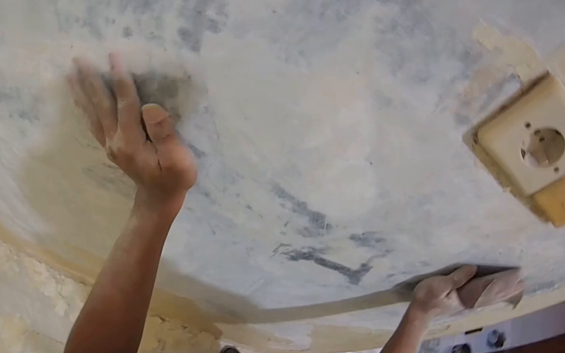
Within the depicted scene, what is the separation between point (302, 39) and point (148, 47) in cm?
10.9

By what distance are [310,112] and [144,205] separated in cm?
17.6

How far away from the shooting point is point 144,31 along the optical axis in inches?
7.57

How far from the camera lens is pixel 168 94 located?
0.780 feet

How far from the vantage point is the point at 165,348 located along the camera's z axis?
3.979 ft

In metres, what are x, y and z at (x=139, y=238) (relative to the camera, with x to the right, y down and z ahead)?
(-0.137, 0.059, 0.281)

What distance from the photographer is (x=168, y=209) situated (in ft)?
0.949

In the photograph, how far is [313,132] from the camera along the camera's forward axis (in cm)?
24.3

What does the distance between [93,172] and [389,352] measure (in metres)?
0.476

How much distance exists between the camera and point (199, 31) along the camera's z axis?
19.0 centimetres

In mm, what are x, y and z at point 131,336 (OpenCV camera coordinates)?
(-161, 173, 288)

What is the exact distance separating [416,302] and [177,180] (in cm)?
34.2

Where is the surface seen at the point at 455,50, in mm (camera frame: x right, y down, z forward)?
(105, -77, 161)

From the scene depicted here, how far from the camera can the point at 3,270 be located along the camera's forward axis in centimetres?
105.6

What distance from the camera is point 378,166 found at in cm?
25.5

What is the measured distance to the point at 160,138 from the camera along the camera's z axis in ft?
0.768
